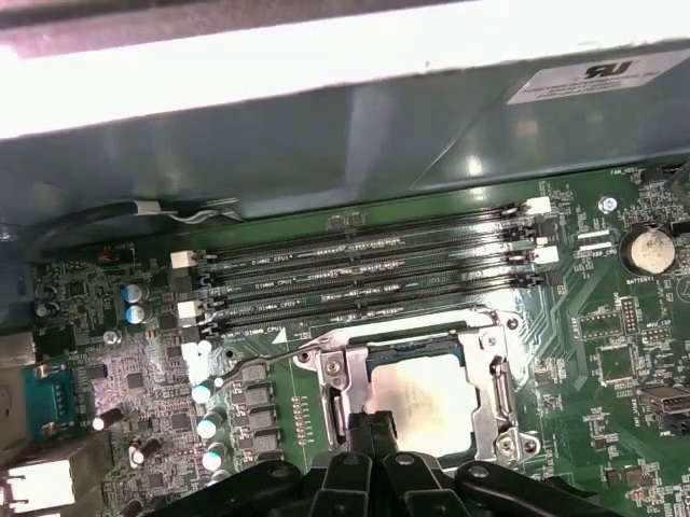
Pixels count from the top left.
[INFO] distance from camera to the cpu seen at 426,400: 7.2 inches
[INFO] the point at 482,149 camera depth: 5.1 inches
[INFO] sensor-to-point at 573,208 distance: 7.7 inches
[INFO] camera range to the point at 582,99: 3.8 inches
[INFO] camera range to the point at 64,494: 6.3 inches
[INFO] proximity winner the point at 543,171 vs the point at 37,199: the point at 37,199
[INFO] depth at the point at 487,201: 7.5 inches
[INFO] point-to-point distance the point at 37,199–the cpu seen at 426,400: 6.2 inches
